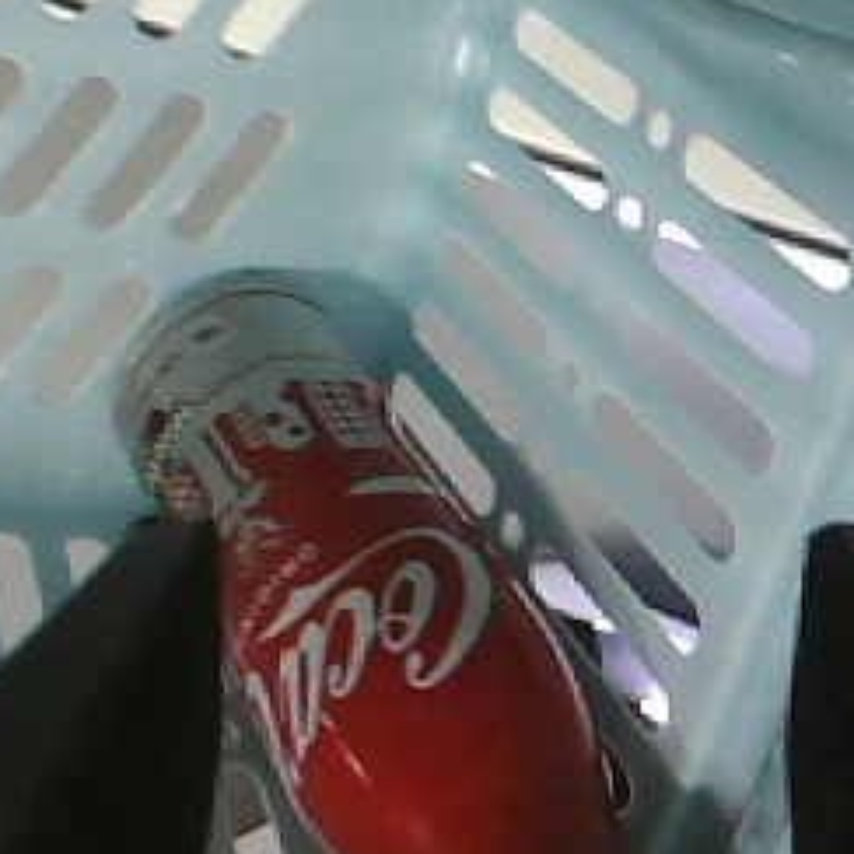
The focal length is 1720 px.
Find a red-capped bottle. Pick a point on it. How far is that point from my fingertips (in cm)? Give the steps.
Where the fingertips would meet: pixel (514, 643), depth ≈ 12.0 cm
Red-capped bottle: pixel (404, 677), depth ≈ 26.2 cm
Forward = object depth - fingertip depth = 26.2 - 12.0 = 14.2 cm
Right of the fingertips ≈ -1.7 cm
Down from the fingertips ≈ 4.0 cm
Straight-line distance = √(forward² + right² + down²) = √(14.2² + (-1.7)² + 4.0²) = 14.9 cm
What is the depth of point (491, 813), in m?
0.244
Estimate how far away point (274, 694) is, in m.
0.262
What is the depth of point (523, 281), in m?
0.349
